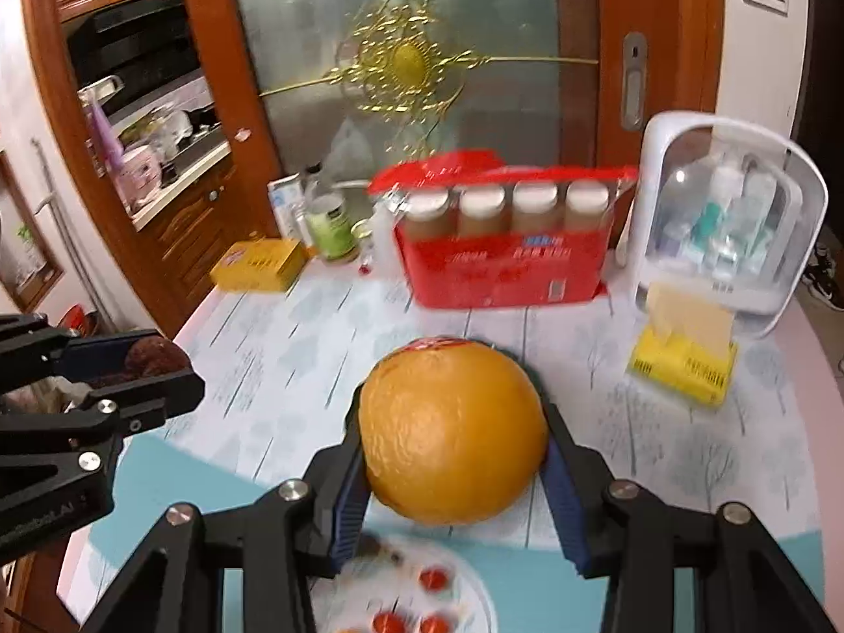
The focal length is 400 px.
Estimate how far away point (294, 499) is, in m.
0.072
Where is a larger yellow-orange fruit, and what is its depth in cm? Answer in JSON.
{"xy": [449, 414], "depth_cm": 8.9}
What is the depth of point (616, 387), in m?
0.471
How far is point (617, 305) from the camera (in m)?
0.573
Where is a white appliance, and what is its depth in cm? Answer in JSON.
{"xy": [728, 212], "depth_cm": 44.9}
